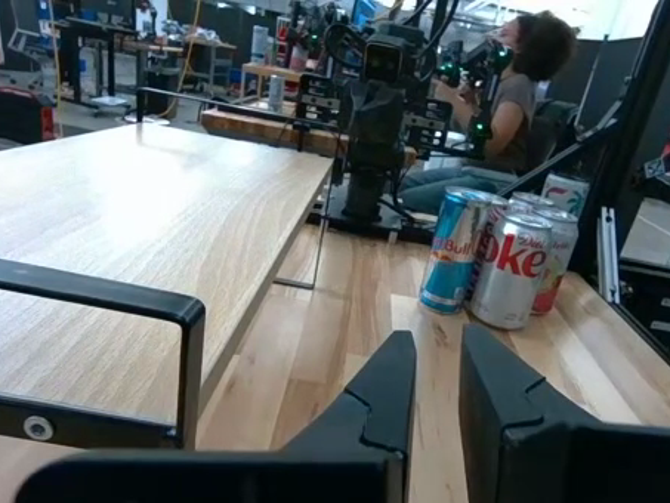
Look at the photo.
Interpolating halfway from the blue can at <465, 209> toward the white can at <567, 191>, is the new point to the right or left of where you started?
right
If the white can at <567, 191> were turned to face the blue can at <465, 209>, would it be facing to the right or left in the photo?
left
